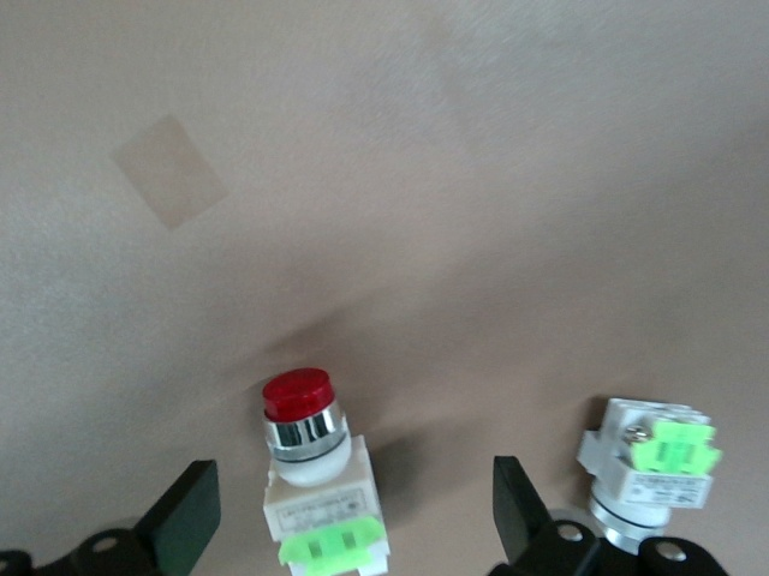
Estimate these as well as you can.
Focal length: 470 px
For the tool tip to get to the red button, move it 0.8 in left, 1.2 in up and 0.4 in back.
